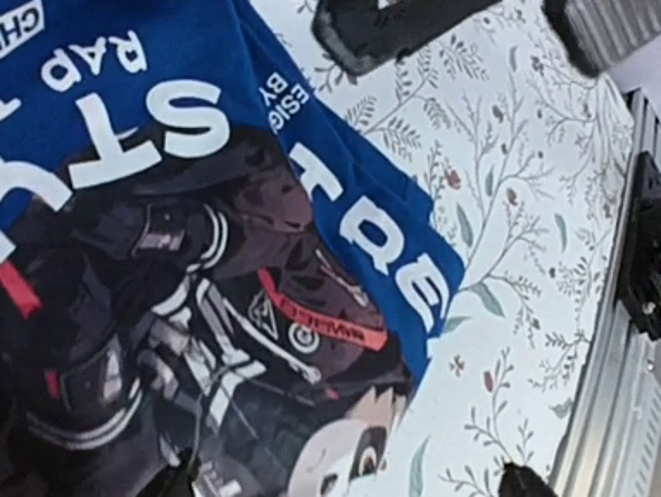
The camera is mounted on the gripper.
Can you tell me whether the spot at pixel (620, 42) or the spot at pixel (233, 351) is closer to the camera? the spot at pixel (620, 42)
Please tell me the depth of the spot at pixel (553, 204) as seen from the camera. about 14.9 inches
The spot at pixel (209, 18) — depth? about 8.0 inches
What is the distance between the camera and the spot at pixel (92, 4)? about 7.0 inches
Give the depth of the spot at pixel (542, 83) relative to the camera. about 16.5 inches
